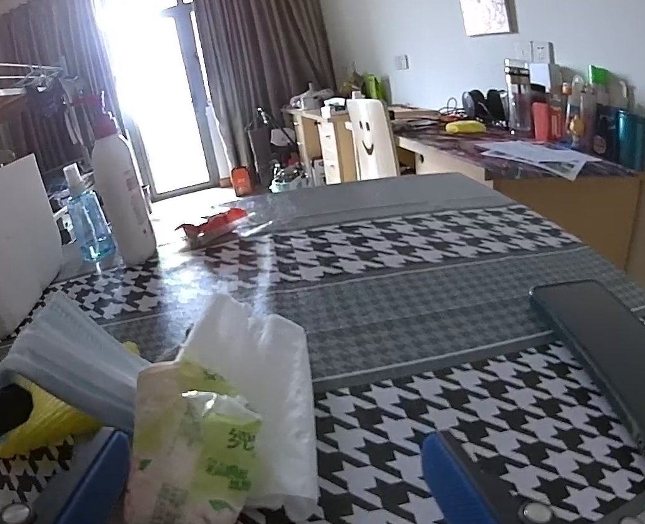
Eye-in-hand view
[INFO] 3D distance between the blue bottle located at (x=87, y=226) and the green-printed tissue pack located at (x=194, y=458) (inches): 15.8
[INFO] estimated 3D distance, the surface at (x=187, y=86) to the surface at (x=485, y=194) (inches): 145.3
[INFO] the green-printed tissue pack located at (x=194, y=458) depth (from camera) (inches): 4.9
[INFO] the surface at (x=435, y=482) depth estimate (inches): 3.5
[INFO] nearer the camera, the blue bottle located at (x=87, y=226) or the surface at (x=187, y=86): blue bottle located at (x=87, y=226)
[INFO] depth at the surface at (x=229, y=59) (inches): 127.6
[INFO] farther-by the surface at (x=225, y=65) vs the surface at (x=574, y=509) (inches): 123.7
